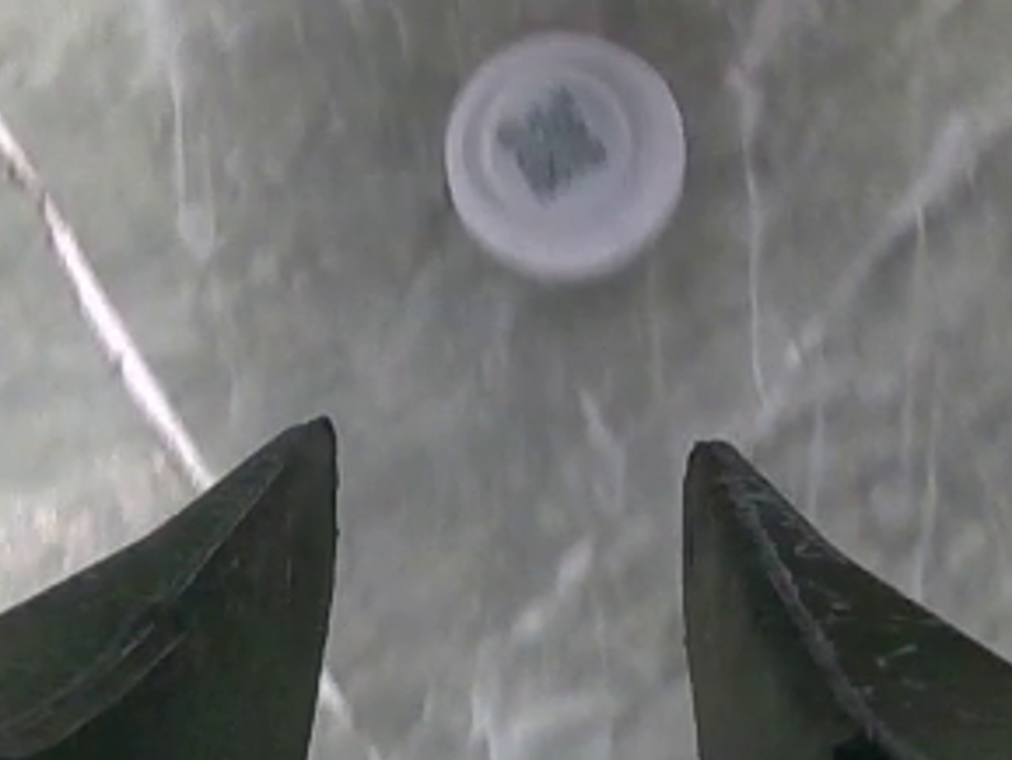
Is the white bottle cap's width bigger than 4.4 cm? Return a boolean.

false

depth from camera for the white bottle cap
(in cm)

18.7

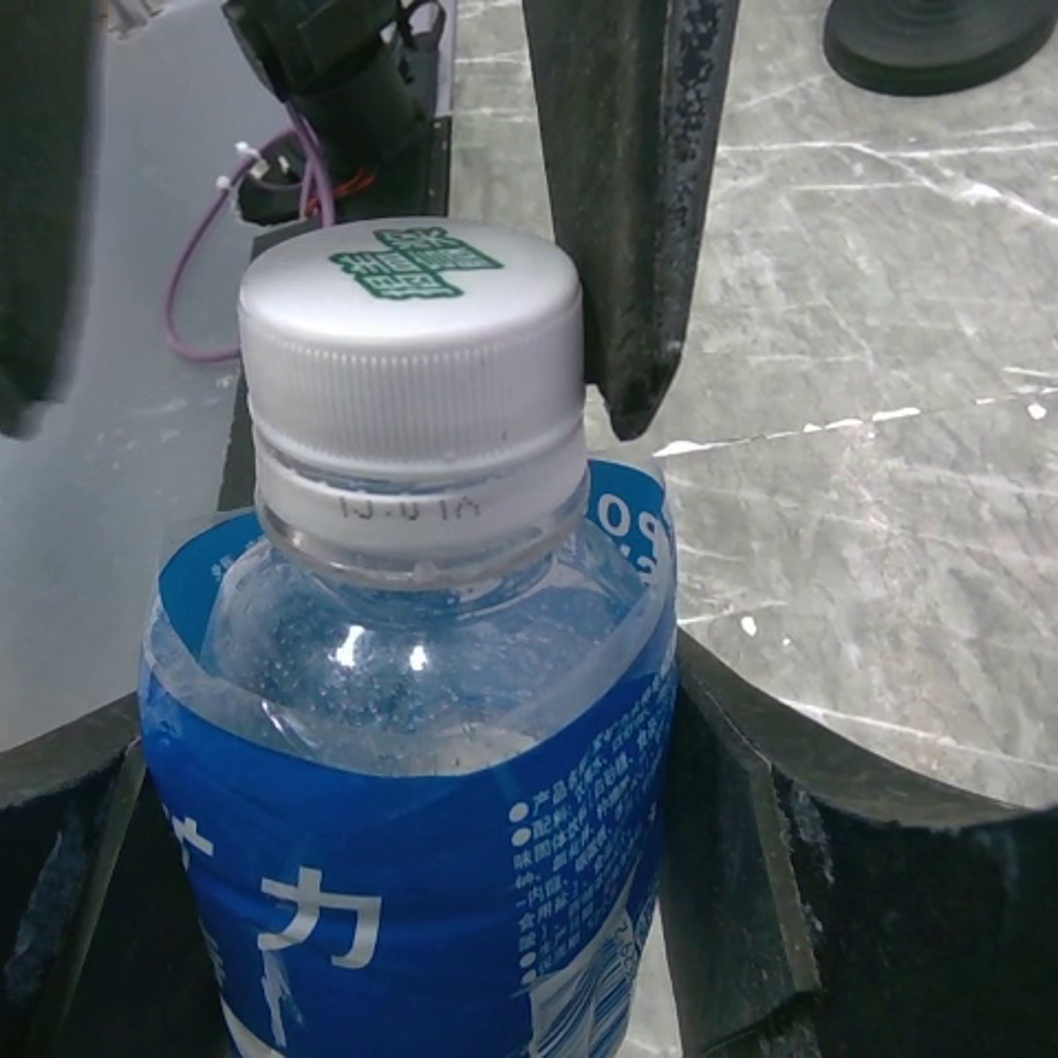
Is the cap @ column 417, row 395's width bigger than 5 cm? Return a boolean.

false

depth from camera for the blue label
(in cm)

7.7

